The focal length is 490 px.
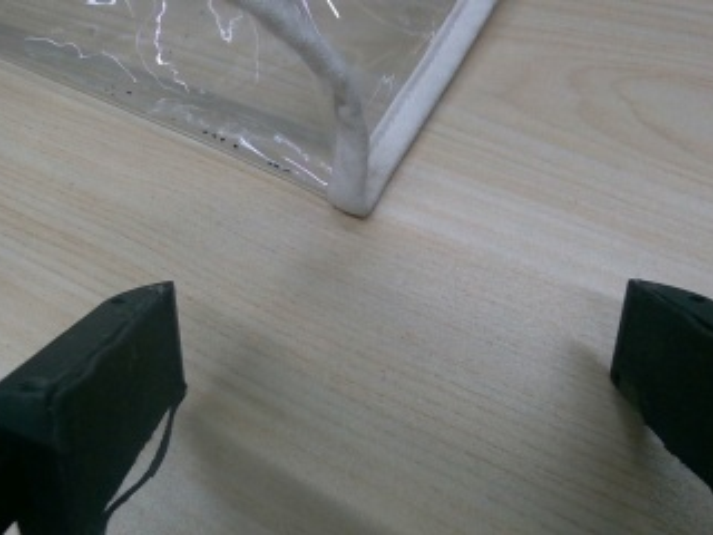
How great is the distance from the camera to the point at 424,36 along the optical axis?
0.513 feet

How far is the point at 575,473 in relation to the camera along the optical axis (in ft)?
0.303

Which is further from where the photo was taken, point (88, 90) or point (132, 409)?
point (88, 90)

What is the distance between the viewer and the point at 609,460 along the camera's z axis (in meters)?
0.093

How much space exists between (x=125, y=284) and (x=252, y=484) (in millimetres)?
59

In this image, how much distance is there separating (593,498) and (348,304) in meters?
0.062

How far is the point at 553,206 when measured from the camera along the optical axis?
123 mm

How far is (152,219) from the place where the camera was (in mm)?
128

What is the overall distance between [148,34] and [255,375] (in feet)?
0.432

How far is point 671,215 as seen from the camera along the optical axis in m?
0.119

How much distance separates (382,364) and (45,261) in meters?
0.091

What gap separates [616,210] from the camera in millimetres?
121

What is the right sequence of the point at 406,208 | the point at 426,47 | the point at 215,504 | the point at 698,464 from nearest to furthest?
the point at 698,464 < the point at 215,504 < the point at 406,208 < the point at 426,47

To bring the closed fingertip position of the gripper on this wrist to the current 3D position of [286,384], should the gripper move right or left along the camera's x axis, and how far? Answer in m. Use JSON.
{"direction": "left", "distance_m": 0.023}

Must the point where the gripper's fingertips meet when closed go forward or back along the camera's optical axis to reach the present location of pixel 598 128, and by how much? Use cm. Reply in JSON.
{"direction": "forward", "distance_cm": 2.1}

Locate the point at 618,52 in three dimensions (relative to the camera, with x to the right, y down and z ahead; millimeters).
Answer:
(80, -66, 148)

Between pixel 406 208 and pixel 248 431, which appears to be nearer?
pixel 248 431

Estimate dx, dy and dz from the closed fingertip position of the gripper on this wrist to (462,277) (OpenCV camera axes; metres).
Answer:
(0.017, -0.006, 0.002)

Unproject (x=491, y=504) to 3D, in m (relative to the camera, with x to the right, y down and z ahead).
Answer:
(0.025, 0.045, 0.091)

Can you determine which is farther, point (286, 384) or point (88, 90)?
point (88, 90)

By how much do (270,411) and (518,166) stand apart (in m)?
0.088

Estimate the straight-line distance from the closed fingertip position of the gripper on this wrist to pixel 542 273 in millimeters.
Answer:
36

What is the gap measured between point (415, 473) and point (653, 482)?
45 millimetres

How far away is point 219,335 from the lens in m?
0.111

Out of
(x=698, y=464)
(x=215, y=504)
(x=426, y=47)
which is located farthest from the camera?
(x=426, y=47)

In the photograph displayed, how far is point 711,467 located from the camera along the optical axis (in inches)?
2.68

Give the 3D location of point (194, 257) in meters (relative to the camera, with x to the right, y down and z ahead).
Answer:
(-0.041, -0.002, 0.122)
